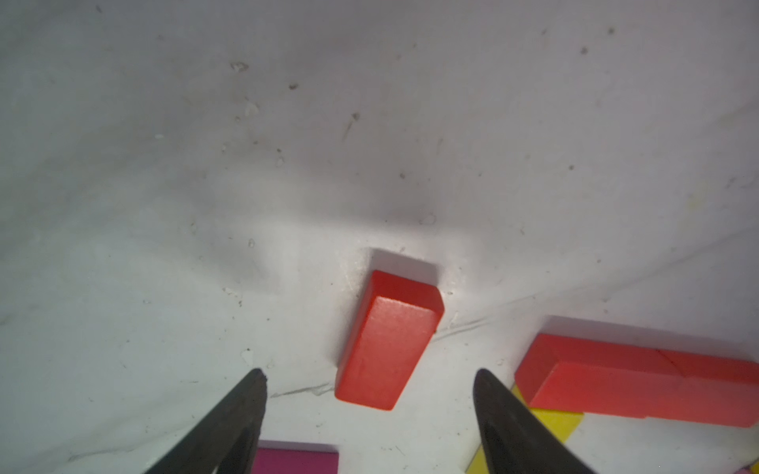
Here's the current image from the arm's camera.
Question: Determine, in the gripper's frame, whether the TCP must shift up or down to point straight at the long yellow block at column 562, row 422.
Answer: The gripper should go down.

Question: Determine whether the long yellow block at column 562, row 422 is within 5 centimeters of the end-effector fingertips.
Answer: no

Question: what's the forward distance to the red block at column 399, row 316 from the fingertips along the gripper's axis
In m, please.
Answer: 0.015 meters along the approach axis.

